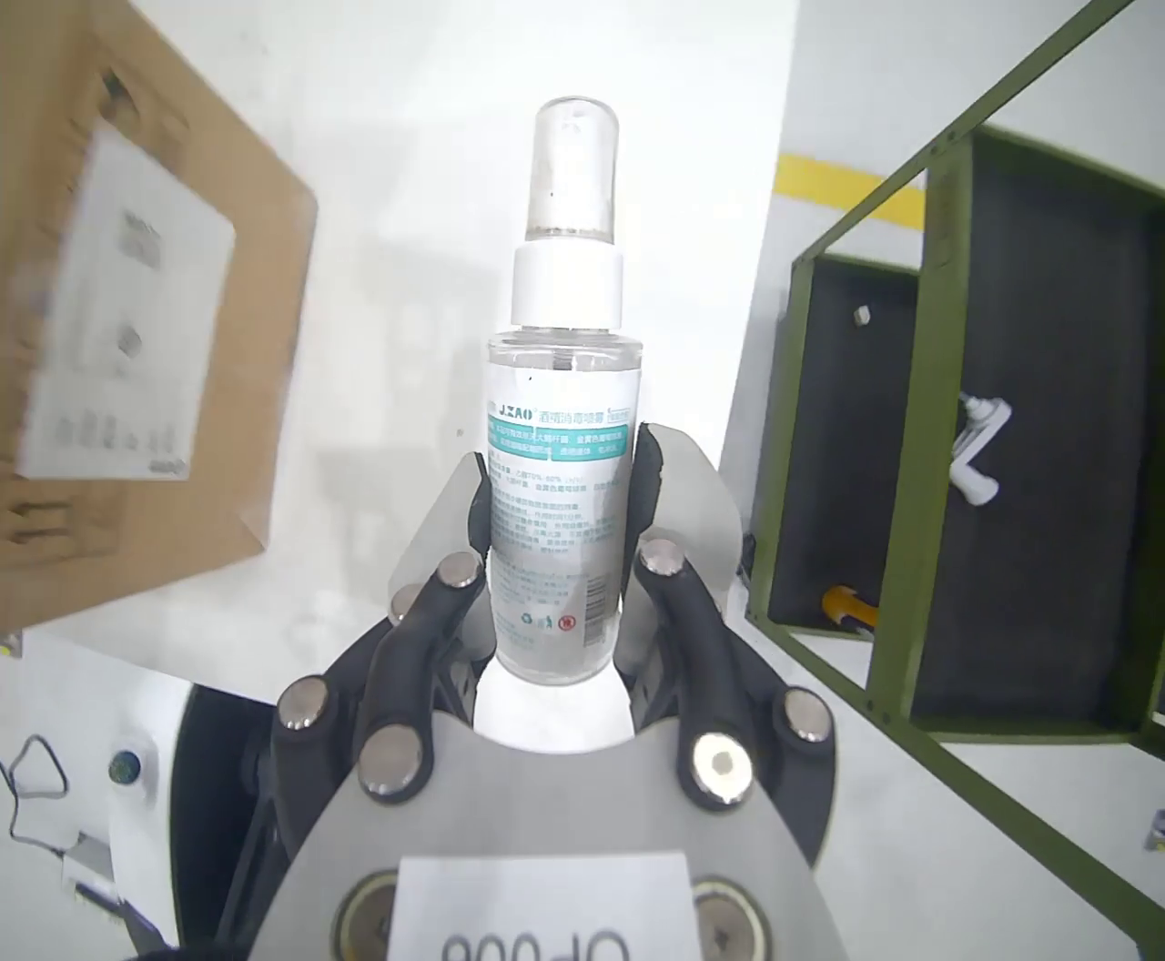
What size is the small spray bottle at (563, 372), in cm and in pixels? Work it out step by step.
Real span ≈ 15.0 cm
Edge pixels: (547, 684), (578, 97)
Span in pixels = √((578 − 547)² + (684 − 97)²) = 588 px
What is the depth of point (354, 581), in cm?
27.7
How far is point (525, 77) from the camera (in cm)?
26.8
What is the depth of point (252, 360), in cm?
24.4
